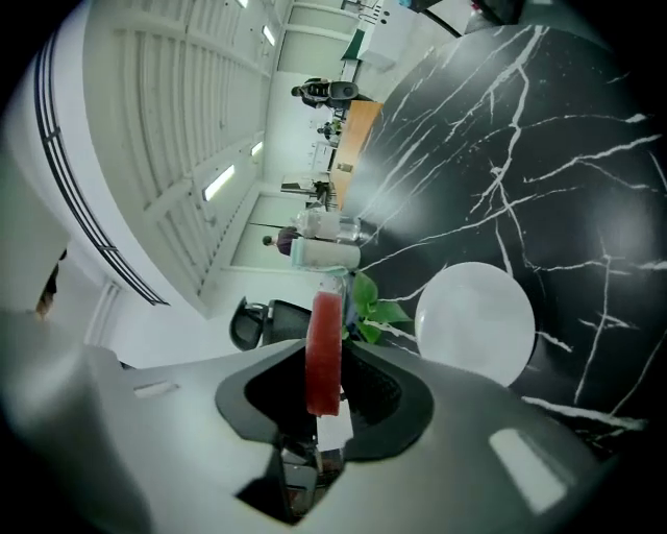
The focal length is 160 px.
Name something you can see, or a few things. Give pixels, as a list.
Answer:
- meat (325, 349)
- plate (473, 323)

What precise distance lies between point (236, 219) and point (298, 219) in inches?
188.74

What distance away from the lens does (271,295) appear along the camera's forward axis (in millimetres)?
3212

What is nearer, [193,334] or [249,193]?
[193,334]

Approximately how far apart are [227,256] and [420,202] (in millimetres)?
4166

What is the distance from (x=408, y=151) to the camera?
0.26 m

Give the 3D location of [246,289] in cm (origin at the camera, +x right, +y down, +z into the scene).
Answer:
(-181.3, 53.0, 313.6)

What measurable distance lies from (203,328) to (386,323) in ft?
11.20

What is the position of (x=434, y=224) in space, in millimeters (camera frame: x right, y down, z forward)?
(159, -62, 213)

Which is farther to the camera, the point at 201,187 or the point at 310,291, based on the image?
the point at 310,291

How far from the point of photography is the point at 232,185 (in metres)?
3.58

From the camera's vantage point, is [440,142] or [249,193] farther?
[249,193]

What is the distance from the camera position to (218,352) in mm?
2234

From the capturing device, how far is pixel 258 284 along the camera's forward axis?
3.29m

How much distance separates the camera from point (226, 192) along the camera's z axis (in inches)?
130.24

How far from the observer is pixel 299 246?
399 millimetres

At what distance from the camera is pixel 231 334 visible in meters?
0.64

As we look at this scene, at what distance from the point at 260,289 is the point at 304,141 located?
5.31 m
